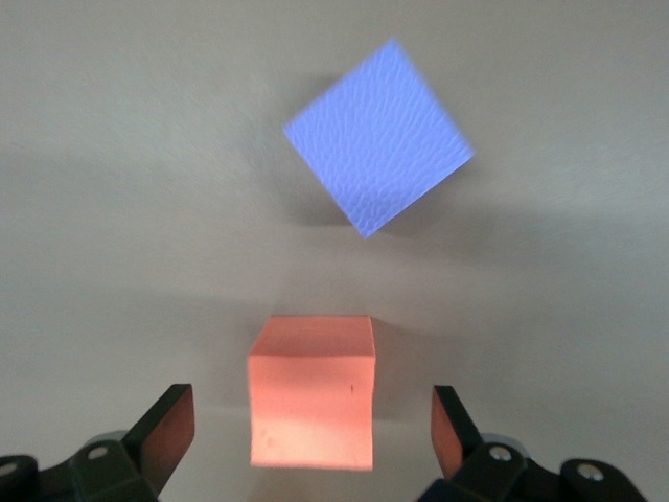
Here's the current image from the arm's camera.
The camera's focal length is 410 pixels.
Query: Less than 90 mm between the lens and the purple cube at pixel (377, 137)? Return a boolean.
Result: false
Query: Now determine: the spot at pixel (309, 230) or the orange block at pixel (313, 392), which is farther from the camera?
Result: the spot at pixel (309, 230)
Query: Find the real distance, not the image one, between the orange block at pixel (313, 392) and the spot at pixel (36, 481).
Result: 123 mm
Query: distance camera the spot at pixel (274, 453)
Result: 211 mm
